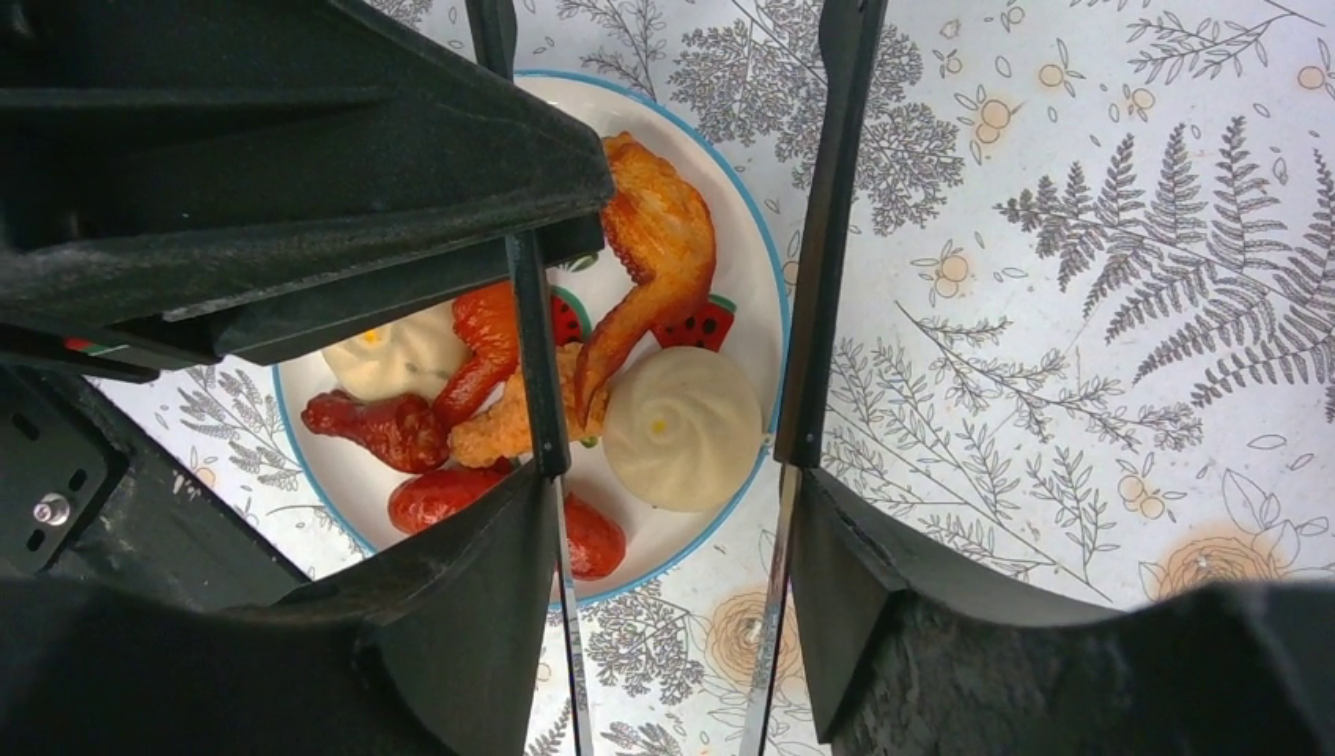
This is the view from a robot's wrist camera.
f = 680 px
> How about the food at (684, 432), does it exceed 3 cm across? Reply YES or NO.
YES
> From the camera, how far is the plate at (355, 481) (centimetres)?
27.1 cm
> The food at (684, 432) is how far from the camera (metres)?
0.225 m
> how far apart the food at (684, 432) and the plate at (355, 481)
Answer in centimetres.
14.1 cm
